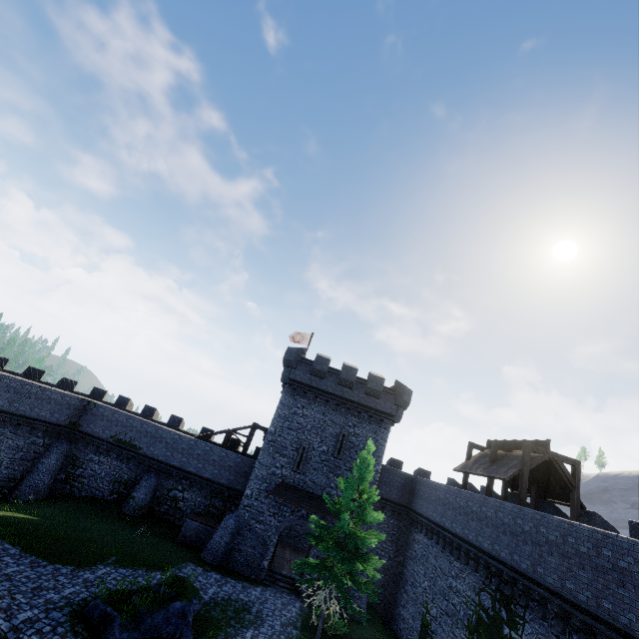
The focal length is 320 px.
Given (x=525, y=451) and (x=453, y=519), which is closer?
(x=525, y=451)

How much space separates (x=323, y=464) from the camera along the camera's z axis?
26.2 m

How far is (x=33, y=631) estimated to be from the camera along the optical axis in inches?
448

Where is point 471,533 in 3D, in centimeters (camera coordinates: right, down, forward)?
(868, 1221, 1822)

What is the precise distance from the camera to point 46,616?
12211mm

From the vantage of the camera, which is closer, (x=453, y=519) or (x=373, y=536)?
(x=373, y=536)

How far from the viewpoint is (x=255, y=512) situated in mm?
24656

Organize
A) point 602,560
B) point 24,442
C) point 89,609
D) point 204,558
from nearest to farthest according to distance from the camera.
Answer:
point 602,560, point 89,609, point 204,558, point 24,442

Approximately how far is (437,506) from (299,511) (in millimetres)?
10394

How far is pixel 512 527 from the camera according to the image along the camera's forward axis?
15.4m

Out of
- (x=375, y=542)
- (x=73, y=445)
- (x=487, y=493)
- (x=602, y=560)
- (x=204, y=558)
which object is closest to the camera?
(x=602, y=560)

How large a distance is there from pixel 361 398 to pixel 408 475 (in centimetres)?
829

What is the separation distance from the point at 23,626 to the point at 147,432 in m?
18.2

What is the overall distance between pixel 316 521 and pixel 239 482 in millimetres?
12392

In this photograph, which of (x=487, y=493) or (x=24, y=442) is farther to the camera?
(x=24, y=442)

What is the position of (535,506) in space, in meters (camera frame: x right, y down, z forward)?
(13.06, 11.31, 19.30)

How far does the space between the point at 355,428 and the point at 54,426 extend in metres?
26.1

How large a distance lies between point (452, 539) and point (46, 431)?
108ft

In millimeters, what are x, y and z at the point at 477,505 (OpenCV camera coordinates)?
(9186, 10809, 18547)

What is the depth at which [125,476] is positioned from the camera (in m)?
27.9

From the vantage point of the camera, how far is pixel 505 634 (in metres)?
14.4

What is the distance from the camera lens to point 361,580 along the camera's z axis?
55.3ft

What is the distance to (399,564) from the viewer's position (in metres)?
26.4
